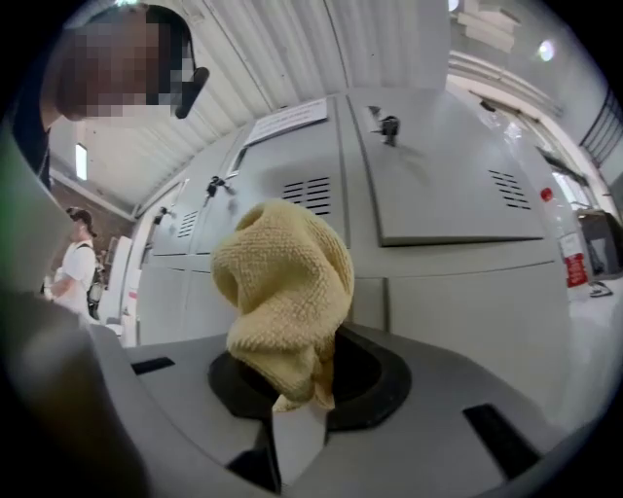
Depth to the cloth at (282,282), please. (Unit: centimeters) No need to be exact.
7 cm.
In the actual world, the cloth at (282,282) is how far from pixel (371,122)? (Unit: centimeters) No need to be exact.
28 cm.
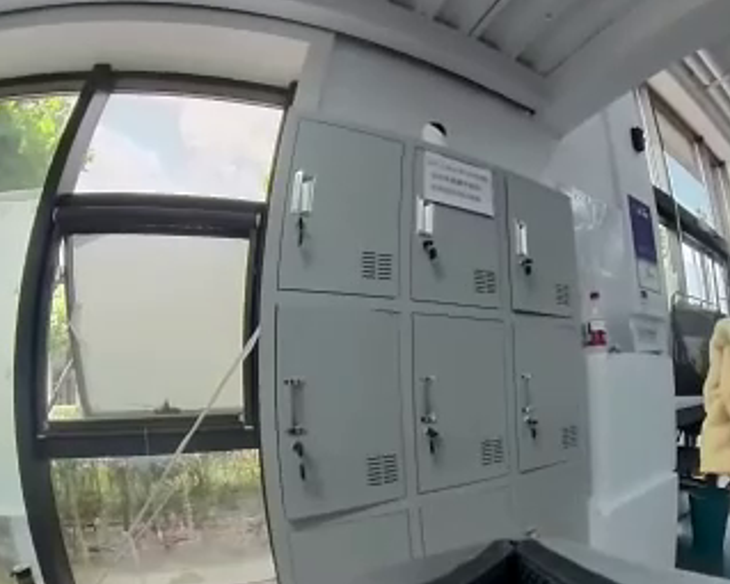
Depth to pixel (582,62), please. (Unit: centimeters) No need to be exact.
152 cm.
In the actual world, pixel (644,452) is how far from pixel (200,404)? (Unit: centimeters) No need to be exact.
174 cm.
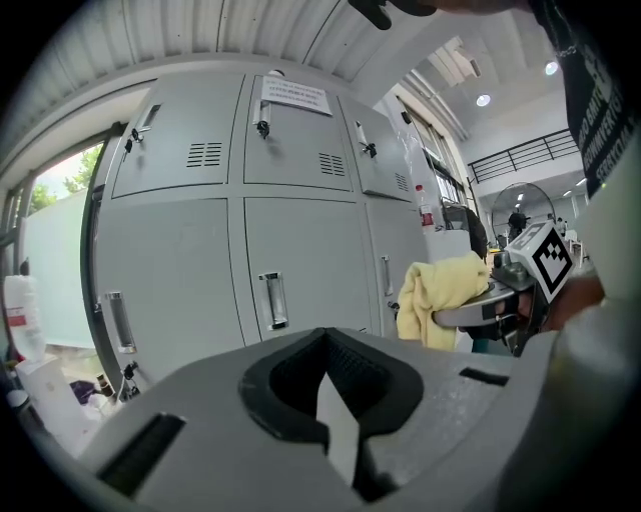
Depth to the lockers at (300,250), please. (Unit: centimeters) No need to be exact.
30 cm.
In the actual world, pixel (267,191) is how far from the lockers at (300,250)? (Unit: centimeters) No need to be exact.
14 cm.
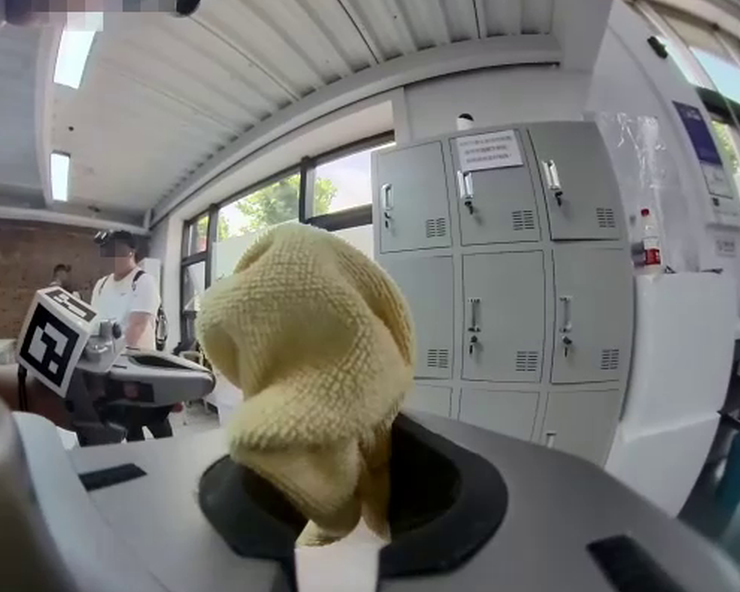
Depth to the cloth at (311,364), please. (Unit: centimeters) No need to be exact.
7 cm.
In the actual world, the cloth at (311,364) is how far from pixel (446,370)? (Unit: centimeters) No need to be exact.
77 cm.
